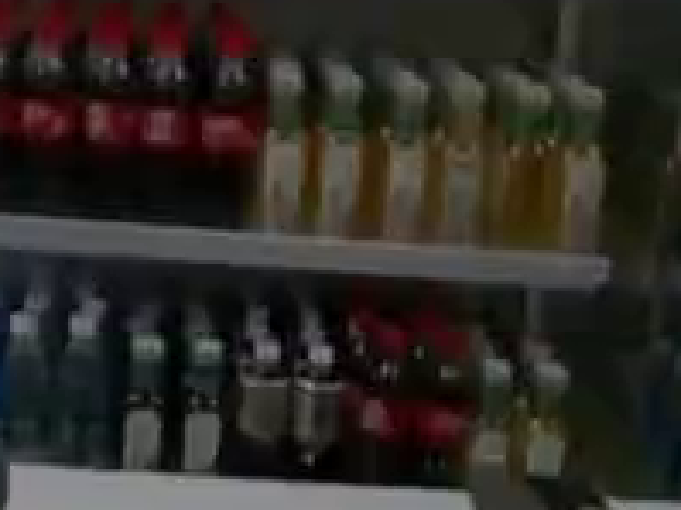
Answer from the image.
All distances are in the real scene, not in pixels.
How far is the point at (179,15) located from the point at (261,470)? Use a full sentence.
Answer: A straight line from the point at (179,15) to the point at (261,470) would be 1.9 ft long.
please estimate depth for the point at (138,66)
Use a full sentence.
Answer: The point at (138,66) is at a depth of 4.3 ft.
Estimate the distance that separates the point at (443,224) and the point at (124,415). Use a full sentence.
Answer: Between the point at (443,224) and the point at (124,415), the distance is 1.5 ft.
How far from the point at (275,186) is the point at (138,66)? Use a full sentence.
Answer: The distance from the point at (138,66) to the point at (275,186) is 0.7 ft.
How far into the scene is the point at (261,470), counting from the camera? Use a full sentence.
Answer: The range from the camera to the point at (261,470) is 4.7 ft.
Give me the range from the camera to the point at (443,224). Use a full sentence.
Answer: Seen from the camera, the point at (443,224) lies at a depth of 4.6 ft.
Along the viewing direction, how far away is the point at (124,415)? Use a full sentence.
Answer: From the lens, the point at (124,415) is about 4.6 ft away.
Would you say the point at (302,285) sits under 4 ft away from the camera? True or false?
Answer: false
